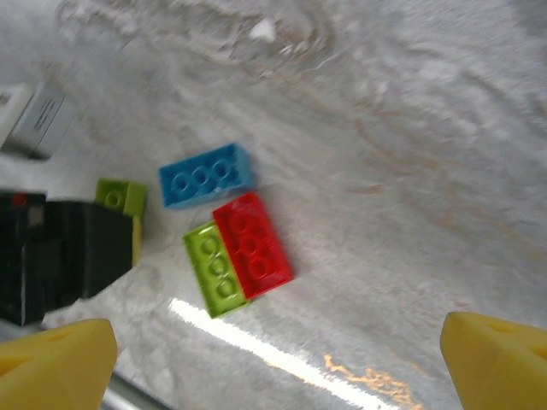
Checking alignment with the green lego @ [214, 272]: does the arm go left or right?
left

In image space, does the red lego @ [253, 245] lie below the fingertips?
no

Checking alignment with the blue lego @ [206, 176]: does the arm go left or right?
left

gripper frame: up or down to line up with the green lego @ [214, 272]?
down

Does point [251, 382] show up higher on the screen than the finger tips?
no

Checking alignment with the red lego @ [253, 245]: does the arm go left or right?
left

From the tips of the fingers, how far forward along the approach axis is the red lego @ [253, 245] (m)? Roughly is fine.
0.12

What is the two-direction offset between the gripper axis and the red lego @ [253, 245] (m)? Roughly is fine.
0.01 left, 0.05 down

